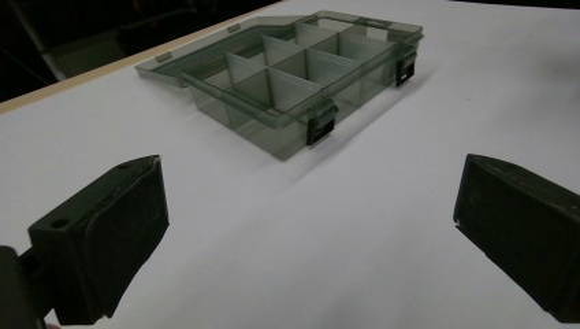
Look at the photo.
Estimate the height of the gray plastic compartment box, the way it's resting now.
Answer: about 4.2 centimetres
